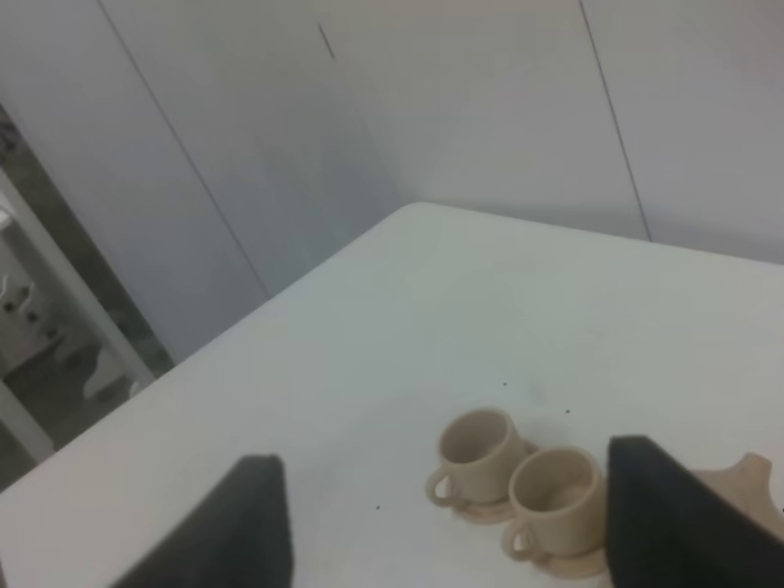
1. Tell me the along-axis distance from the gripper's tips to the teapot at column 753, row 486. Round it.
About 0.26 m along the axis.
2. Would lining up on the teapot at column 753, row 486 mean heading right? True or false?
True.
